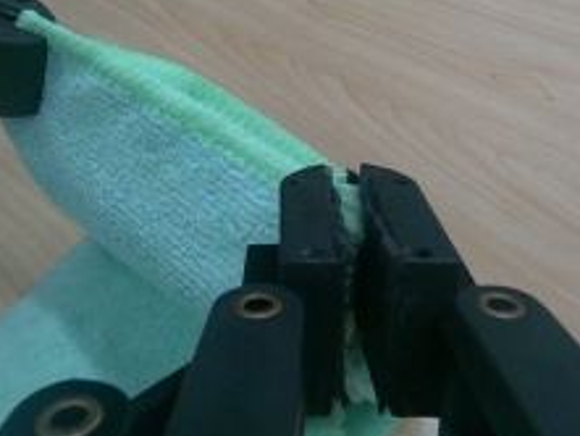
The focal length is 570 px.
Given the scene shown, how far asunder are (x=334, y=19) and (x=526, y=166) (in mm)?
148

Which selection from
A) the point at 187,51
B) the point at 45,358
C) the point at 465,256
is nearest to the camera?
the point at 45,358

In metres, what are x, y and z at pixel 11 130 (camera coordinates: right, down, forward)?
(-0.067, -0.021, 0.137)

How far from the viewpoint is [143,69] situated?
11.9 cm

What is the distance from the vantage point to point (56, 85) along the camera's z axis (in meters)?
0.124

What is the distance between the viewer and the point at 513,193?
0.227m

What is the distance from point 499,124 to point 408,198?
0.183 meters

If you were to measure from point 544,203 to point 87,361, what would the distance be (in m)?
0.177

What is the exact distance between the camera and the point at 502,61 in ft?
0.940

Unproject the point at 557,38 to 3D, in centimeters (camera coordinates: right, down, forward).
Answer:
(14.3, -9.6, 29.7)

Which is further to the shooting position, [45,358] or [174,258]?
[45,358]

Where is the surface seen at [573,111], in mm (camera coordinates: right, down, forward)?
(130, -49, 257)

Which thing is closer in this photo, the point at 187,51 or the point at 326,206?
the point at 326,206

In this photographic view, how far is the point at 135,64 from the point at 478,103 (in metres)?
0.191

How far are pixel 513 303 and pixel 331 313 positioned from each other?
2.3cm

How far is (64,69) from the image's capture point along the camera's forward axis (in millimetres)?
122

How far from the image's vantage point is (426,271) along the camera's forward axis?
7.5cm

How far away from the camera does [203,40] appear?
1.047 ft

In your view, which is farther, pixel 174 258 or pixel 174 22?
pixel 174 22

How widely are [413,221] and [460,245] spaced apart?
0.136 metres

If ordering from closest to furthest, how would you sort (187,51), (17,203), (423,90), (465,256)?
(465,256), (17,203), (423,90), (187,51)

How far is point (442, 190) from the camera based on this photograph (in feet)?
0.760

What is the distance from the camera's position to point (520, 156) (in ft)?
0.791
